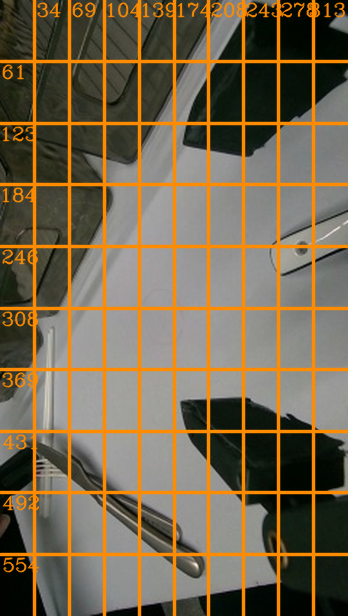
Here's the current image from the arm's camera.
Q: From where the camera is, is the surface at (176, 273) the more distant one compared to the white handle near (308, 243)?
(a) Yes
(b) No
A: (a) Yes
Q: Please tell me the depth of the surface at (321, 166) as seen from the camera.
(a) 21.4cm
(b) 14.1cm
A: (b) 14.1cm
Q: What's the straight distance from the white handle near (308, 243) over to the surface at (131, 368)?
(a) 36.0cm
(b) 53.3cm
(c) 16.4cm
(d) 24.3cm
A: (c) 16.4cm
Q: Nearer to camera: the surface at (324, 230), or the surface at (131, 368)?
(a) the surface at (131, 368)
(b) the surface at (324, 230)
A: (b) the surface at (324, 230)
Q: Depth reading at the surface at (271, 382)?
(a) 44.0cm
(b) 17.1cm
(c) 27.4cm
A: (b) 17.1cm
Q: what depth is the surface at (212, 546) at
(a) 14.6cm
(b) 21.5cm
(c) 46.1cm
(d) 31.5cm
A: (b) 21.5cm
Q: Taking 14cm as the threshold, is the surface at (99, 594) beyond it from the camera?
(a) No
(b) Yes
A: (b) Yes
